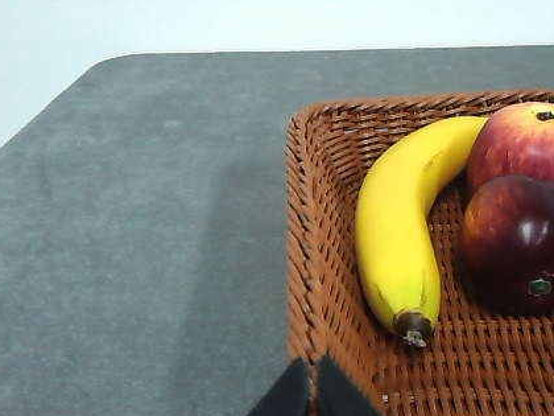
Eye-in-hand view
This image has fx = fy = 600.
In this image, the depth of the spot at <379, 3> is roughly 26 inches.
Depth-wise, of the spot at <350, 373> and the spot at <238, 161>, the nearer is the spot at <350, 373>.
Seen from the camera, the spot at <511, 366> lies at a depth of 10 inches.
As far as I can tell, the spot at <190, 108> is 23 inches from the camera.
A string stretched from the spot at <190, 108> to the spot at <550, 334> would measure 16 inches.
The camera depth at the spot at <508, 115> is 13 inches.
The spot at <550, 334> sits 11 inches from the camera.
